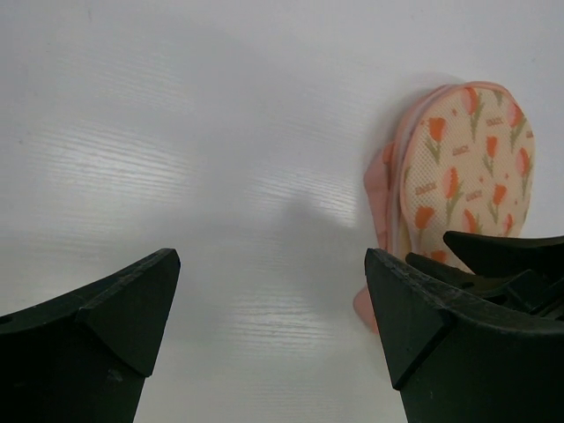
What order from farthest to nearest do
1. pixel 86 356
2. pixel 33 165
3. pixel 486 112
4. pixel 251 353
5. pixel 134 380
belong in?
pixel 486 112
pixel 251 353
pixel 33 165
pixel 134 380
pixel 86 356

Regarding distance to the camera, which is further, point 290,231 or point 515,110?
point 515,110

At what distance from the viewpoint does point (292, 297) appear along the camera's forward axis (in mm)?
314

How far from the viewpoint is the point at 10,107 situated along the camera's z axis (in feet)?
0.779

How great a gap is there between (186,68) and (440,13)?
27.8 cm

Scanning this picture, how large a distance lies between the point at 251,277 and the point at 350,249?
3.94 inches

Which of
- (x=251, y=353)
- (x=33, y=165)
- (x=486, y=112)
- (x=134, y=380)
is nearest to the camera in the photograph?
(x=134, y=380)

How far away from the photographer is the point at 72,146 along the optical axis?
0.251 meters

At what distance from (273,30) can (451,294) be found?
28.5 centimetres

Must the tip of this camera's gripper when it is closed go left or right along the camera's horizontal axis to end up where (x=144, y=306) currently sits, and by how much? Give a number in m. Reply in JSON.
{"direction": "left", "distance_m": 0.041}

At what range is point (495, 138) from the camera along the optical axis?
347 millimetres

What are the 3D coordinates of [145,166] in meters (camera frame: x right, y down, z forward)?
(-0.108, -0.039, 0.269)

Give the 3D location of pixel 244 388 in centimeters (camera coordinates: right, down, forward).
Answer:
(-3.5, 15.1, 30.2)

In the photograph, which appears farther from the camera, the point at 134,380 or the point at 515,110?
the point at 515,110

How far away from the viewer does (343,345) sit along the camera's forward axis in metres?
0.334

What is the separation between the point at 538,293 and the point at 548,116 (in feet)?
1.192

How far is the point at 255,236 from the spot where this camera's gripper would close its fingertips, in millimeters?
152

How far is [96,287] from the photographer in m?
0.099

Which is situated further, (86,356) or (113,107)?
(113,107)

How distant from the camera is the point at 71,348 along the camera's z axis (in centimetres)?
7.6

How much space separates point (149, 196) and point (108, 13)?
0.461 feet

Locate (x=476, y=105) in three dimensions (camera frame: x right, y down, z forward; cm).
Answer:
(18.7, -10.9, 33.3)

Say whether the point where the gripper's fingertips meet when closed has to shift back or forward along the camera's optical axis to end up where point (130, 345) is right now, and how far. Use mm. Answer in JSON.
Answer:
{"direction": "back", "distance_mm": 45}

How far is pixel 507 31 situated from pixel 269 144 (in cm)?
32.8

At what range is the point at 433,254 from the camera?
1.038 feet

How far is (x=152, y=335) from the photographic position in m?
0.120

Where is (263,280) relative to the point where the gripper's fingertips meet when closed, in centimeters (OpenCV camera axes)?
(-1.3, 4.0, 15.5)
